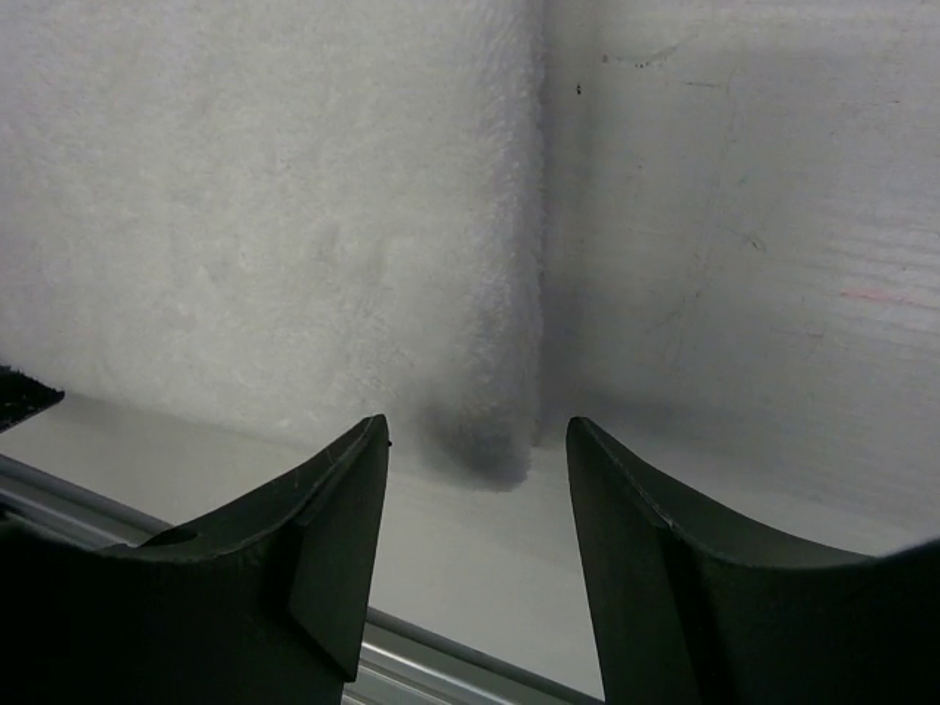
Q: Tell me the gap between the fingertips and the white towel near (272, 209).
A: 3 inches
